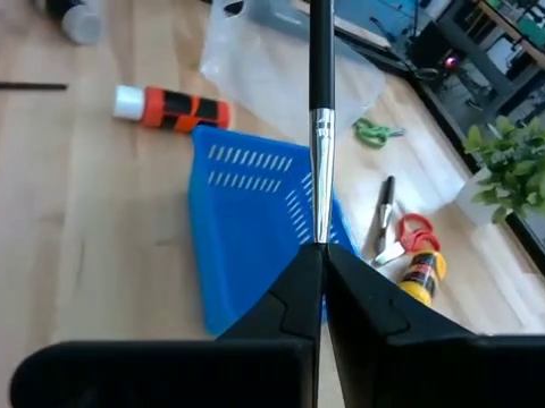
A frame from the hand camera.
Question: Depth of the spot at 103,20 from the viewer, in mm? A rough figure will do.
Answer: 408

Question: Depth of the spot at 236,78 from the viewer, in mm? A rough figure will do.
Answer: 436

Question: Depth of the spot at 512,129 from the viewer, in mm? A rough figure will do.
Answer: 454

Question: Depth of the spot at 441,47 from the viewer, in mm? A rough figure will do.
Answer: 3243

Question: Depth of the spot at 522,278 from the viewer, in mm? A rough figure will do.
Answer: 469

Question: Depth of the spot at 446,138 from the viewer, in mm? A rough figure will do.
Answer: 656

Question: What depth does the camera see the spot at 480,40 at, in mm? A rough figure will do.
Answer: 3148

